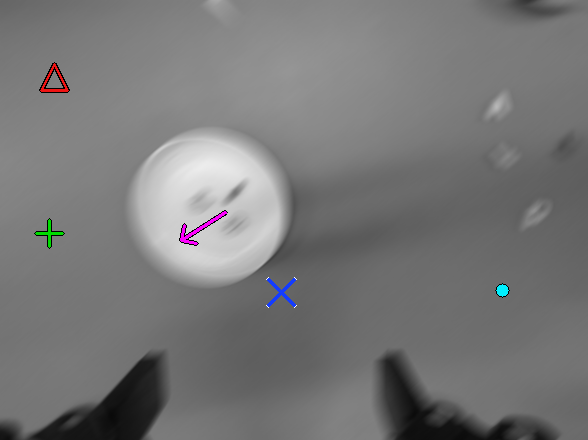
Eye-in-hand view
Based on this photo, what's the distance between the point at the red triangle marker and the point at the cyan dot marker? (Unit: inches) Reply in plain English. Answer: The distance from the point at the red triangle marker to the point at the cyan dot marker is 26.0 in.
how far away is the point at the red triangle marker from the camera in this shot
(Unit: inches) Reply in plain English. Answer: The depth of the point at the red triangle marker is 17.9 in.
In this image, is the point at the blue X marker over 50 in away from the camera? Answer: no
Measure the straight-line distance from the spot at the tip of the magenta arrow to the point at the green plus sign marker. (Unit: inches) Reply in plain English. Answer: The 3D distance between the spot at the tip of the magenta arrow and the point at the green plus sign marker comes to 7.3 in.
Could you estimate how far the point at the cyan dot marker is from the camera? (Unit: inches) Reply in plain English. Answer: The distance between the lens and the point at the cyan dot marker is 20.4 in.
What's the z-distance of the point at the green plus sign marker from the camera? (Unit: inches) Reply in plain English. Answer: Looking through the camera, the point at the green plus sign marker is about 19.8 in away.
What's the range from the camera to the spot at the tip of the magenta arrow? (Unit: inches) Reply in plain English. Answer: Measured from the camera, the spot at the tip of the magenta arrow is 19.6 in away.
